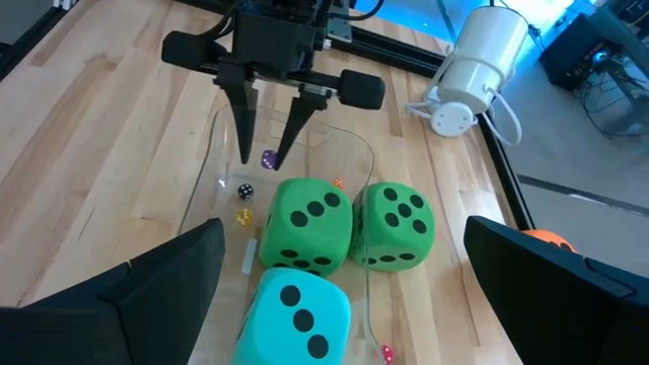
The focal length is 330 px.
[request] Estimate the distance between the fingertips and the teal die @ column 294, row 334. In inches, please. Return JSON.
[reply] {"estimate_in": 6.8}
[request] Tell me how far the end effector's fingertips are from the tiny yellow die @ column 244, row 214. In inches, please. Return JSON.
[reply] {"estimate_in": 11.5}
